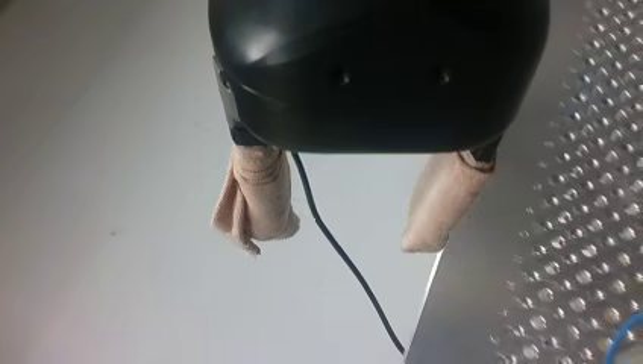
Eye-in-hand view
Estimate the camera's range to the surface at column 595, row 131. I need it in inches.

14.1 in.

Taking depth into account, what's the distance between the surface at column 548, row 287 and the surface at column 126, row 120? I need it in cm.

140.7 cm.

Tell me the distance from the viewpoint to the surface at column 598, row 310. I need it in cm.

29.9 cm.

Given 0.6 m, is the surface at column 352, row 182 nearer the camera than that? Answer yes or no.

No.

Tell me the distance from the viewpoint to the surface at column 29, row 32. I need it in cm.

178.2 cm.

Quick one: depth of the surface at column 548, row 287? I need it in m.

0.312 m.

